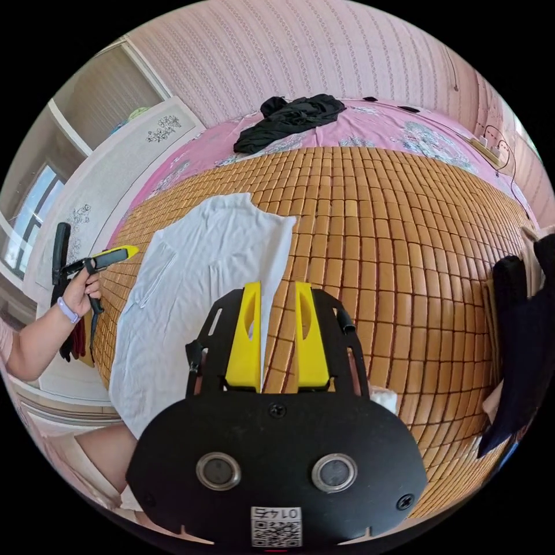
depth of point (406, 195) relative to point (347, 332), how much more
Options: 124 millimetres | 229 millimetres
124 millimetres
Which is the more faraway one, point (306, 161) or point (258, 240)?
Options: point (306, 161) | point (258, 240)
point (306, 161)
Could you estimate how far point (232, 362) is from the camera?
Options: 64 millimetres | 107 millimetres
64 millimetres
